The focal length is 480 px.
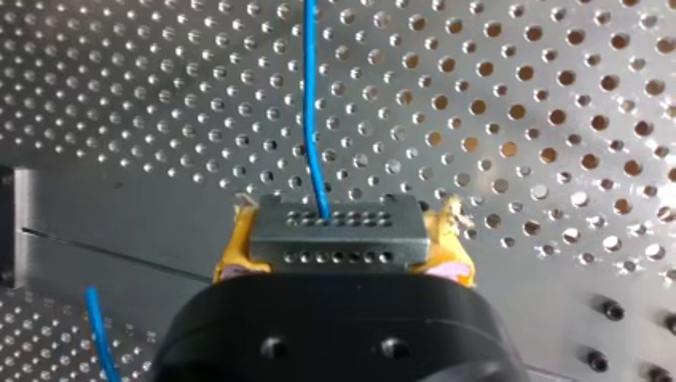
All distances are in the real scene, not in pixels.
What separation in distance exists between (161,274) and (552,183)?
10.36 inches

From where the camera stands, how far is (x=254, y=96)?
29.9 centimetres

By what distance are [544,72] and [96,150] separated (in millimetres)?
298

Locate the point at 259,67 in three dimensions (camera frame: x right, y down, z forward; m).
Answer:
(-0.048, -0.080, 0.295)

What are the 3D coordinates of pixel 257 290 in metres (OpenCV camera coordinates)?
(-0.014, 0.017, 0.085)

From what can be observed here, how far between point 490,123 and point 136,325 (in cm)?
28.7

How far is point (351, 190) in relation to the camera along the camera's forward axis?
28.9cm

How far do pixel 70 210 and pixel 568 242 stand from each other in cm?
34.1

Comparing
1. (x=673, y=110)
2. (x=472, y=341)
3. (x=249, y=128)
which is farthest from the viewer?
(x=249, y=128)

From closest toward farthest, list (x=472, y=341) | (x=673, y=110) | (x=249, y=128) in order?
1. (x=472, y=341)
2. (x=673, y=110)
3. (x=249, y=128)

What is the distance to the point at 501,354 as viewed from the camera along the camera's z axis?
76 mm

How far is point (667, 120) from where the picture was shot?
9.17 inches

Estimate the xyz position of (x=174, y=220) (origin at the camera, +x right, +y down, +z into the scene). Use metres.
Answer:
(-0.112, 0.017, 0.333)

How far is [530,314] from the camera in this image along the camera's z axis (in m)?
0.267

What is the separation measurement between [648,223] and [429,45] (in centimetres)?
14.6

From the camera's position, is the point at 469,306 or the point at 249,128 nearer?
the point at 469,306

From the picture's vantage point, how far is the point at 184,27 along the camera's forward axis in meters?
0.307

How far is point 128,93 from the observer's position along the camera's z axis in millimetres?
328

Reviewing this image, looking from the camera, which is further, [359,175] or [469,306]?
[359,175]

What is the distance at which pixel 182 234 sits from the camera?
33.2 centimetres

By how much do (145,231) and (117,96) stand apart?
0.096 meters

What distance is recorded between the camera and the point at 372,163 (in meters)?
0.282

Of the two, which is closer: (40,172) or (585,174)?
(585,174)
